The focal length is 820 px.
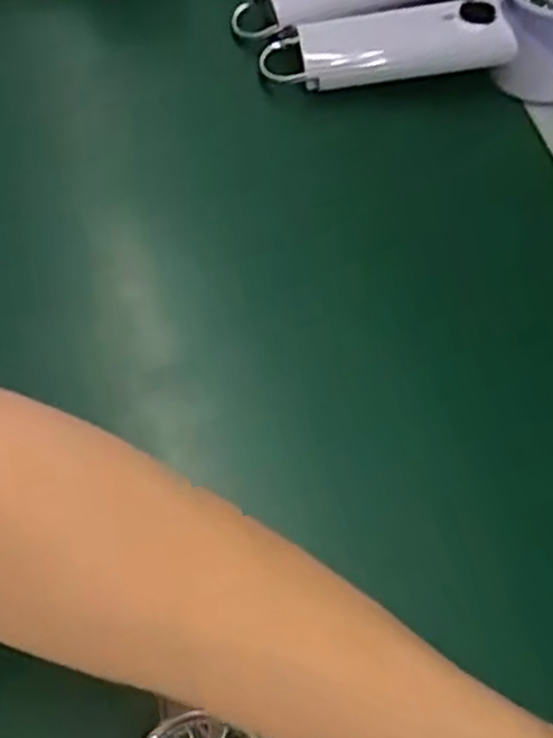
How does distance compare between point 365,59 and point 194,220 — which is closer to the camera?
point 365,59

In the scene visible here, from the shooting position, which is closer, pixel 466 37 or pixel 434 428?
pixel 466 37

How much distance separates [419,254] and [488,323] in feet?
0.231

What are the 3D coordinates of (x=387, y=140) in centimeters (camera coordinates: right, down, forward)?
(7.0, -14.4, 52.6)

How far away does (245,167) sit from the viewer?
1.784 ft

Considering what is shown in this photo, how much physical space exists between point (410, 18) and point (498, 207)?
13.4 centimetres

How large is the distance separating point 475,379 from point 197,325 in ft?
0.681

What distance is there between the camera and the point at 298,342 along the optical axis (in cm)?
61.3

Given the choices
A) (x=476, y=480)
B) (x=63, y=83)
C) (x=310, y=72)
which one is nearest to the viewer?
(x=310, y=72)

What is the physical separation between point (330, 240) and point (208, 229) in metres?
0.085

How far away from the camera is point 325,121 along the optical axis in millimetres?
519

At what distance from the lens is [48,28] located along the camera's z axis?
0.529m

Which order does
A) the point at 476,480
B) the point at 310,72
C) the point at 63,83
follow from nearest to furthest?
the point at 310,72, the point at 63,83, the point at 476,480

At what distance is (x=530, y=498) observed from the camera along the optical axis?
0.593m

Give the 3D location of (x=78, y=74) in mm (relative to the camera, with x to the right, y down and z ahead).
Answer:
(-129, -192, 529)

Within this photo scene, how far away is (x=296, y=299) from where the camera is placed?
23.56 inches

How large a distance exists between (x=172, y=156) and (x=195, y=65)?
0.191ft

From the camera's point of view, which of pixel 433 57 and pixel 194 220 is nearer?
pixel 433 57

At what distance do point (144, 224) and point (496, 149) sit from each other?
9.35 inches

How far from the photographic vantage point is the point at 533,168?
52.7 centimetres

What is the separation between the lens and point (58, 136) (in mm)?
540

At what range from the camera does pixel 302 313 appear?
603mm

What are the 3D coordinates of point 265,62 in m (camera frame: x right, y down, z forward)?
(-0.007, -0.184, 0.496)
